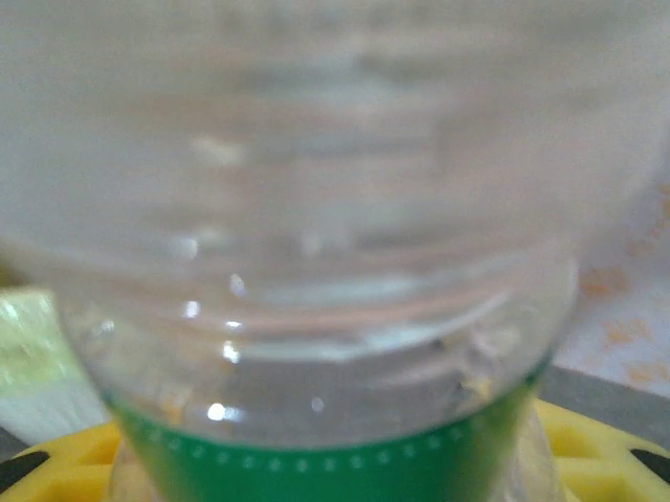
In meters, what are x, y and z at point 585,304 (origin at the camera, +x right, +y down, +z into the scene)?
(0.304, 0.063, 0.486)

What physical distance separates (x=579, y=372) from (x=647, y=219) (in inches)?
10.36

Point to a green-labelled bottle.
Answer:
(315, 263)

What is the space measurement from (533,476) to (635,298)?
0.519 meters

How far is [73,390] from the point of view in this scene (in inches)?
9.61

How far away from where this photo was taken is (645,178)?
37.4 cm

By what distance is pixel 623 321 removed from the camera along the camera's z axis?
1.610 ft

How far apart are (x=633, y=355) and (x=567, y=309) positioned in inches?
5.04

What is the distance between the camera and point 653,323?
19.03 inches

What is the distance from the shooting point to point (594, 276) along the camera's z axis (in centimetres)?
45.6

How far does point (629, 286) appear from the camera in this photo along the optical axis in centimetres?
45.5

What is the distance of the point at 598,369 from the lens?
1.827 ft

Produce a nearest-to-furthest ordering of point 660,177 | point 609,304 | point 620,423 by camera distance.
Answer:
point 660,177 → point 609,304 → point 620,423

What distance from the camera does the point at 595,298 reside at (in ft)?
1.564

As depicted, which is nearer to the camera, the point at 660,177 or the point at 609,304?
the point at 660,177

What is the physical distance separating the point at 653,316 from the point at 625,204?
0.174 m

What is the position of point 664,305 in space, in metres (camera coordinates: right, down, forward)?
(0.379, 0.061, 0.463)

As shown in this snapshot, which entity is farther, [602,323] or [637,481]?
[602,323]
